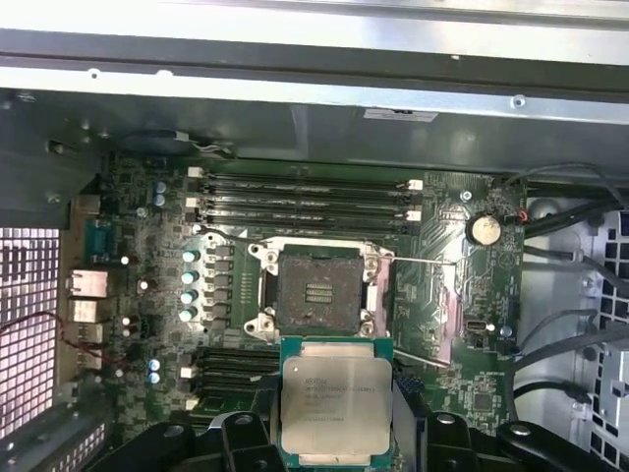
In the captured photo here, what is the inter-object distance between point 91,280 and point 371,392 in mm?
195

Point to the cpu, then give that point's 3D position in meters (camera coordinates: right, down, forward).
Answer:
[334,403], at (0.009, 0.064, 0.152)

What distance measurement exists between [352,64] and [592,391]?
0.302 metres

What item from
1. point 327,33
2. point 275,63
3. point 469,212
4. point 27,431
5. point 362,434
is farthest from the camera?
point 327,33

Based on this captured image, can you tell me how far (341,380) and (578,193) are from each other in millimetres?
250

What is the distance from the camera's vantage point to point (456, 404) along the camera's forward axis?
27.9cm

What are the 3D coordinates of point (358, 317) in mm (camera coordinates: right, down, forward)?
(32, 53, 275)

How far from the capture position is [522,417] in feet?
0.956

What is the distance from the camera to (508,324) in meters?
0.278

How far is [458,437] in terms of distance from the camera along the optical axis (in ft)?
0.338

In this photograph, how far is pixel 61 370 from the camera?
0.813 ft

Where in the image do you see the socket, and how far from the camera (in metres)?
[313, 291], 0.275 metres

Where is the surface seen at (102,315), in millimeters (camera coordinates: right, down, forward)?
(-142, 50, 261)

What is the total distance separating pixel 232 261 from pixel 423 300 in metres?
0.139

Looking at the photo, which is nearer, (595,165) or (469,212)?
(595,165)

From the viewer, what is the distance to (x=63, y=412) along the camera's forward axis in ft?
0.819

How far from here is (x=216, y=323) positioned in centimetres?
27.5

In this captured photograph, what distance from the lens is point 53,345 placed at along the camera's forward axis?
0.241 metres

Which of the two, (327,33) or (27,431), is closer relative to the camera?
(27,431)
